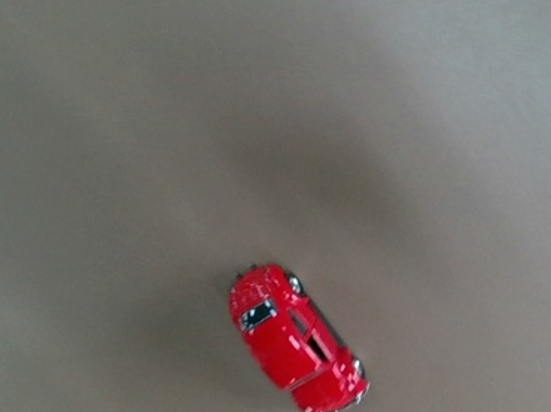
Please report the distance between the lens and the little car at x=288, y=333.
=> approx. 32.0 centimeters
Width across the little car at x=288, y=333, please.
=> approx. 4.4 centimeters
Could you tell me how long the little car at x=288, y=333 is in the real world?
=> approx. 9.8 centimeters
